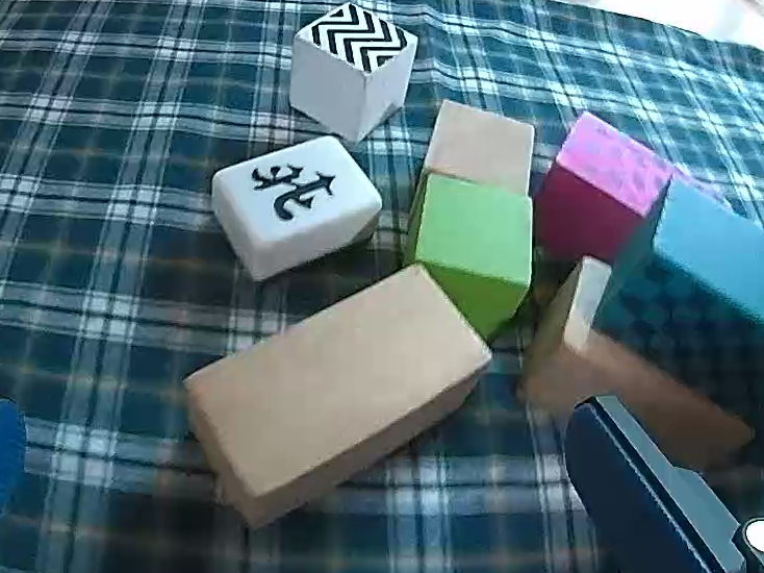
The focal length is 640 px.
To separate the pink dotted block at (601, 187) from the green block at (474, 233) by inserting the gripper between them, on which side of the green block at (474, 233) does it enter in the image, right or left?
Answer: Right
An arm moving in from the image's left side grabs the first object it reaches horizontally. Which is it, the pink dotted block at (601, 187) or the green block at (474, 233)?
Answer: The green block
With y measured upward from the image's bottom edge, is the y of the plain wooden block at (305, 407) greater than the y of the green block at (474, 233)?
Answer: No
